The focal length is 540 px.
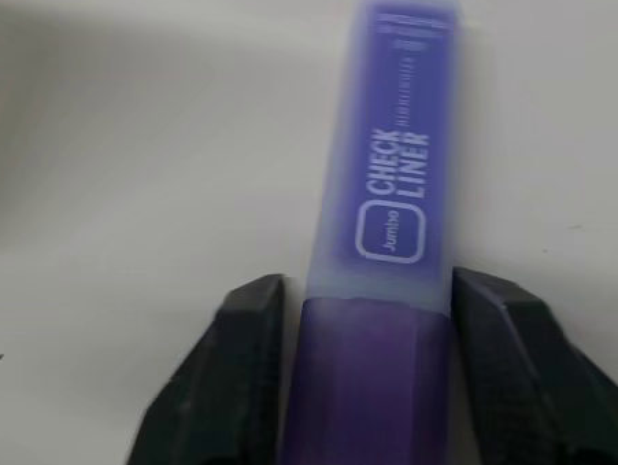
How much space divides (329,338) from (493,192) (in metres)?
0.053

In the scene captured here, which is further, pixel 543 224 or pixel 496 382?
pixel 543 224

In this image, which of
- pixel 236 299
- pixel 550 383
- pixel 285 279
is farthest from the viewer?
pixel 285 279

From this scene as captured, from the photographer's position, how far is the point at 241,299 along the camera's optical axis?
8.4 cm

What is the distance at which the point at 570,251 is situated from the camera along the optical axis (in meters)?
0.108

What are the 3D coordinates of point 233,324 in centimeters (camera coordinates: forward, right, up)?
(7.6, -1.1, -1.3)

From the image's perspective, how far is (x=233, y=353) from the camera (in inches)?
2.80

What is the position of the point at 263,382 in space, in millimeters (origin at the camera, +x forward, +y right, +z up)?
(72, -6, -20)

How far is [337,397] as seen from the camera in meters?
0.081

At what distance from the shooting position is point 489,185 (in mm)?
114

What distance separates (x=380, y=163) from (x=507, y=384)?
0.043 metres

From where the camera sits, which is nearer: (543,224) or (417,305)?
(417,305)

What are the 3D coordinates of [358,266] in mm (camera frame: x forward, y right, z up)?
(89, 8, -6)

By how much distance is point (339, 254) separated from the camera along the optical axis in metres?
0.090

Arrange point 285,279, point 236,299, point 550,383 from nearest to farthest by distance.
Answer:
1. point 550,383
2. point 236,299
3. point 285,279

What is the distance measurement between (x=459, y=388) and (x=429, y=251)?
24 millimetres

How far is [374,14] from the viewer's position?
4.44 inches

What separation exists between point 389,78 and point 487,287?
44mm

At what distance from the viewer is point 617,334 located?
101mm

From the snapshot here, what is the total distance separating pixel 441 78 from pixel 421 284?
0.043 m

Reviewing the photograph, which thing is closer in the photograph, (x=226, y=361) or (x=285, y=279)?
(x=226, y=361)

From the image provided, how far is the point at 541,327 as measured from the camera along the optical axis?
71 mm

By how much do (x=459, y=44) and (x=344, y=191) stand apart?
0.193ft
